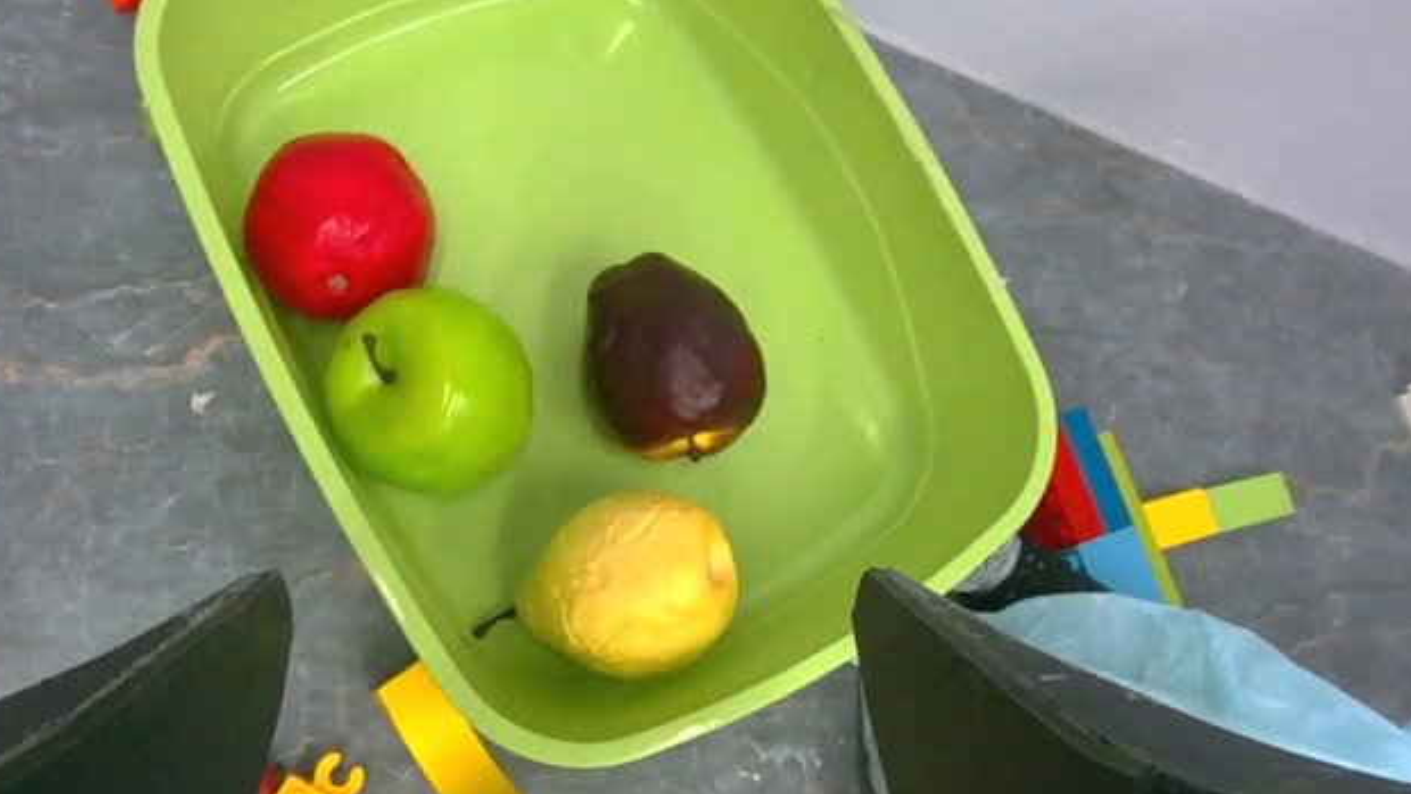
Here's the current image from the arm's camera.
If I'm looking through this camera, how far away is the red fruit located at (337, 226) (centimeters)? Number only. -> 36.4
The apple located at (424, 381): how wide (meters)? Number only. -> 0.077
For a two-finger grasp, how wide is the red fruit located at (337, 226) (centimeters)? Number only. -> 7.1
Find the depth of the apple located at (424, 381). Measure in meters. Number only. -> 0.354
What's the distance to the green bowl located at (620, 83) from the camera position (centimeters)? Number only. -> 47.7
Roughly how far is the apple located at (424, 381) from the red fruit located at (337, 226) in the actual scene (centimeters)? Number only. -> 6.8
